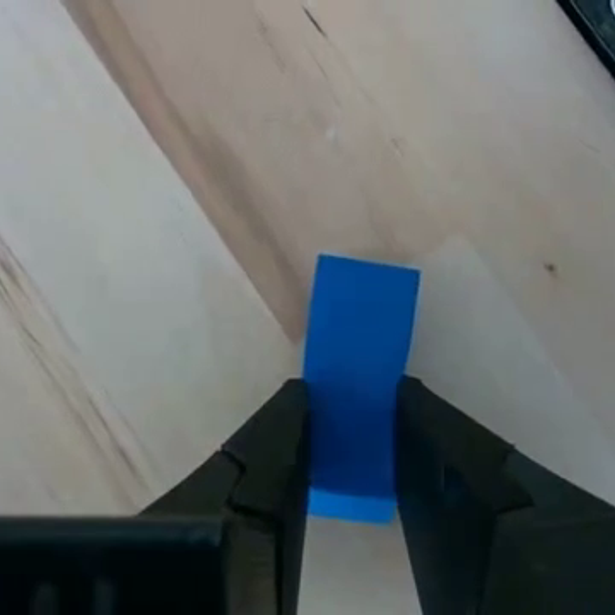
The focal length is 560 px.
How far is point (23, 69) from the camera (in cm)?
11.4
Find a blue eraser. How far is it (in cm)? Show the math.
Location: (363, 291)
Edges: (340, 516), (368, 262)
Apparent size = √((368 − 340)² + (516 − 262)²) = 256 px
True size ≈ 4.7 cm
Depth = focal length × true size ÷ apparent size = 560 × 4.7 ÷ 256 = 10.3 cm
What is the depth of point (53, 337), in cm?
10.8
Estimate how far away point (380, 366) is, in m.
0.102
